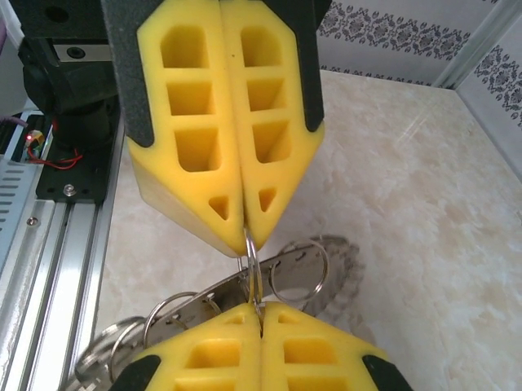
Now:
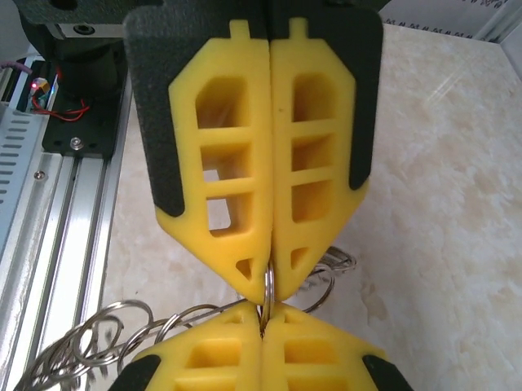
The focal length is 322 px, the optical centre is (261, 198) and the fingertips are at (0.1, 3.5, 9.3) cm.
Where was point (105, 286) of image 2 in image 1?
[96, 328]
